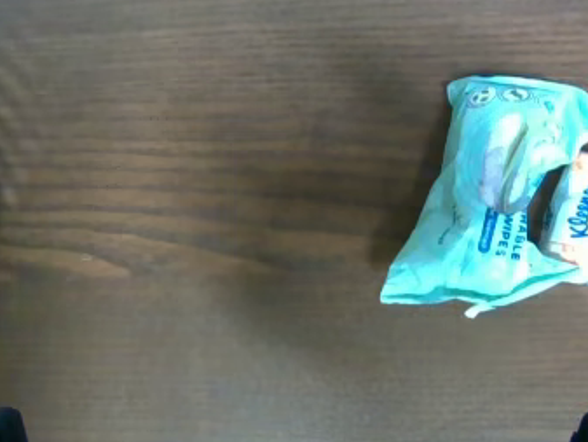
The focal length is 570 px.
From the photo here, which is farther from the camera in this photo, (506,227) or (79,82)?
(79,82)

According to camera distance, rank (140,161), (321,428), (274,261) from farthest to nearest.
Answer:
(140,161)
(274,261)
(321,428)

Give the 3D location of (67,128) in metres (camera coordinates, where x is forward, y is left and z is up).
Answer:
(0.307, 0.122, 0.050)

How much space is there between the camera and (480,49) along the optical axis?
299 mm

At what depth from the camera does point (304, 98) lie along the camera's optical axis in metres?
0.300

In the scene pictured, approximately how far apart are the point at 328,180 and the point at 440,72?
0.083 metres

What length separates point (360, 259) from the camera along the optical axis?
0.273 m

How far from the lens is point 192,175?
0.961 ft

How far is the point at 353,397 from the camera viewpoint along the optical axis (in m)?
0.255

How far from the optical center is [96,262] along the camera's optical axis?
0.931ft

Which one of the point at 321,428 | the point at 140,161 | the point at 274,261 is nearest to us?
the point at 321,428

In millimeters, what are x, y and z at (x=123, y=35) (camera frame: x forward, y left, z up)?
(320, 96, 103)

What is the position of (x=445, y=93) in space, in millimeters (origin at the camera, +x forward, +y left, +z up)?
(293, -78, 65)

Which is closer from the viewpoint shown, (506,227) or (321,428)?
(506,227)

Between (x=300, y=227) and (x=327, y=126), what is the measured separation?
0.055m

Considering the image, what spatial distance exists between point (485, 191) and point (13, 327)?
0.761 ft

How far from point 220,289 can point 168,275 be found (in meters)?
0.027

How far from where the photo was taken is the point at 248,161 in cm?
29.2

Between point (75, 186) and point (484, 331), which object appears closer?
point (484, 331)

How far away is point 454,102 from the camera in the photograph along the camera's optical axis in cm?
27.0

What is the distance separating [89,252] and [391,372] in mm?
160

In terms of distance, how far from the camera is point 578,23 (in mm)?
299

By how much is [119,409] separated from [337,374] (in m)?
0.104
